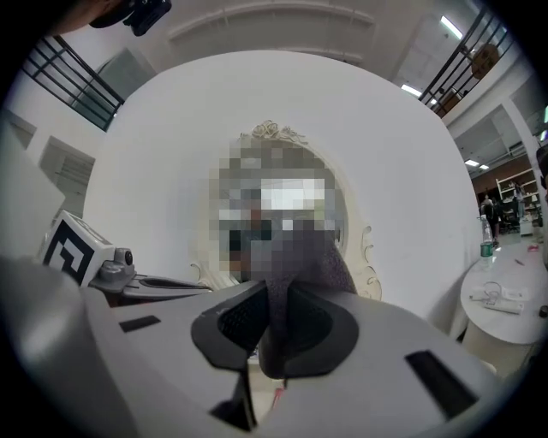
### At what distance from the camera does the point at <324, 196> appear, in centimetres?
42.2

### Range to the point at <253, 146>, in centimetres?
45.1

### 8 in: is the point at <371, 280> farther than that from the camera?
yes

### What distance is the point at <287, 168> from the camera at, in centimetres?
45.1

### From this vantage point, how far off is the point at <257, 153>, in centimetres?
46.3

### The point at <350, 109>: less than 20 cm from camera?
no

